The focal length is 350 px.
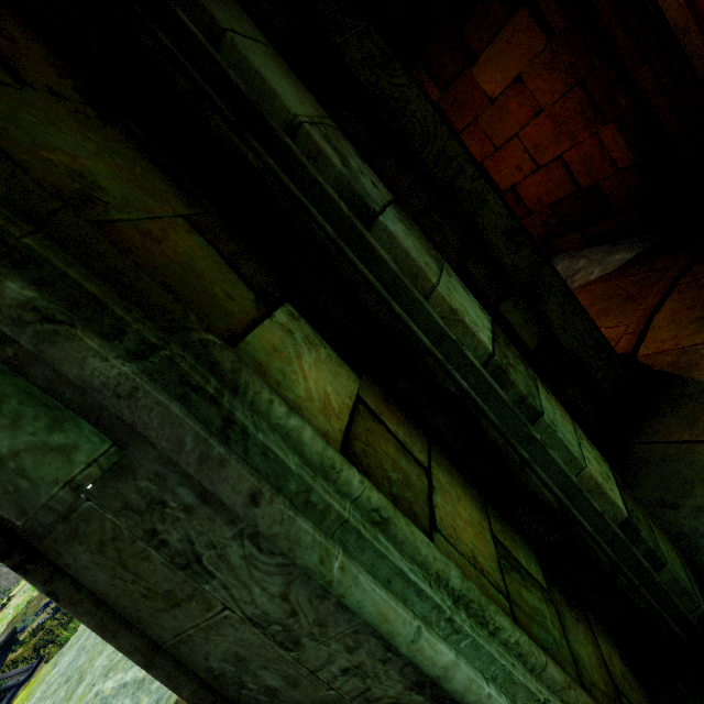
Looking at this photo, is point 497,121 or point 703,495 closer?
point 703,495

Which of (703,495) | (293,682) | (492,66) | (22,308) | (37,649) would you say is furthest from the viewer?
(37,649)

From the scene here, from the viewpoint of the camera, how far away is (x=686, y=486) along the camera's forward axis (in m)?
2.44

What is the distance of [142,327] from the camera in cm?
68

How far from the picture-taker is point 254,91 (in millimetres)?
1215

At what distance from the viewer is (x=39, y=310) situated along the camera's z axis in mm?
558

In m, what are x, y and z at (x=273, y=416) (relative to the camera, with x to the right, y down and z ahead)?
(-0.17, 0.14, 0.78)

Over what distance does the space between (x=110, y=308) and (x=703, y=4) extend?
617 centimetres

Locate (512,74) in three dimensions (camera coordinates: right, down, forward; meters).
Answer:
(2.22, -3.85, 4.88)

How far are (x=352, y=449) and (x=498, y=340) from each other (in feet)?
3.15

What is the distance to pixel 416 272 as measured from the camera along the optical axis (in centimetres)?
137

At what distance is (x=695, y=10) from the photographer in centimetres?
366

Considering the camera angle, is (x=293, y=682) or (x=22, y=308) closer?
(x=22, y=308)

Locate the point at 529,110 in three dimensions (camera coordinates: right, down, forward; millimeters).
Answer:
(2549, -3465, 5051)

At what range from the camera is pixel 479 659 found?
0.90 meters

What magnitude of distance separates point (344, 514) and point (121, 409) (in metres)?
0.50

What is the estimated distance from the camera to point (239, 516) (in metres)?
0.70

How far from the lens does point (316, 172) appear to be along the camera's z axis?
127cm

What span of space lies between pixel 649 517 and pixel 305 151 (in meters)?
2.59

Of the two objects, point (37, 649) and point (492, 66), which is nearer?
point (492, 66)

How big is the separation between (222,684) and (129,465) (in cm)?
67

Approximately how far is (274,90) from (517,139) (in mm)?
5648

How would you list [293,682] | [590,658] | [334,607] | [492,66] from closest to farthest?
[334,607]
[293,682]
[590,658]
[492,66]
